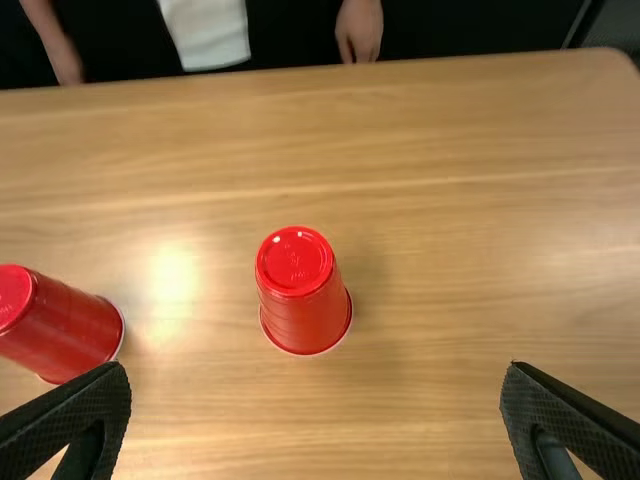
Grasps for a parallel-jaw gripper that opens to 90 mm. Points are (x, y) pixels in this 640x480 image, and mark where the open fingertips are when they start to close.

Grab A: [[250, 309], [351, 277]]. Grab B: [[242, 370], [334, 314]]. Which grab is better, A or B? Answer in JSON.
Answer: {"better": "A", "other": "slips"}

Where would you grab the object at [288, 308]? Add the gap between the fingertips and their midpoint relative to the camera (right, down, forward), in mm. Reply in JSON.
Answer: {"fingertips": [[248, 298], [350, 277]], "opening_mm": 85, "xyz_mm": [-11, 38, 322]}

